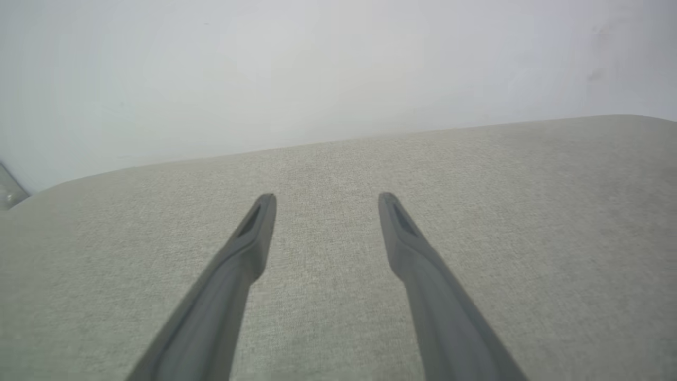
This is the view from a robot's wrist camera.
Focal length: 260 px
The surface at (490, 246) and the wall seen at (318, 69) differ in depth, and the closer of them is the surface at (490, 246).
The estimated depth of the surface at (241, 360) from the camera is 14.8 cm.
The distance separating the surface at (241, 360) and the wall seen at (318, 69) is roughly 49.7 cm.
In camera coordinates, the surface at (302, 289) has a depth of 18.2 cm.
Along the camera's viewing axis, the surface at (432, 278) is 6.8 cm out.
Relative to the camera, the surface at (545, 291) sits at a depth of 16.8 cm.
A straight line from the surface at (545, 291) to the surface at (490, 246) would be 4.5 cm long.
